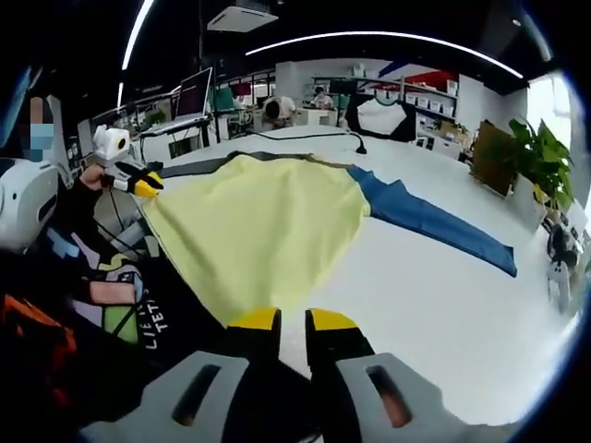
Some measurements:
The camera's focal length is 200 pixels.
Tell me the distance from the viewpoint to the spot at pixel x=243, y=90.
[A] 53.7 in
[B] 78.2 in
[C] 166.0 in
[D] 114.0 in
C
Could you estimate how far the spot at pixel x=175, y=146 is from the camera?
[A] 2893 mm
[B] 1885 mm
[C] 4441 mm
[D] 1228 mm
B
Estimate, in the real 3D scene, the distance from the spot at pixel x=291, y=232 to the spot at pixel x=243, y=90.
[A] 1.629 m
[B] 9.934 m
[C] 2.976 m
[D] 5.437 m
D
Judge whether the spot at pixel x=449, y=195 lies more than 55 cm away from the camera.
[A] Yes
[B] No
B
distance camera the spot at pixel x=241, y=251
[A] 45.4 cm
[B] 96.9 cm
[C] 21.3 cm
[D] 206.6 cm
C
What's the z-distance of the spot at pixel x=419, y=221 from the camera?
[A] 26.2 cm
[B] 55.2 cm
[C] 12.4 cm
A
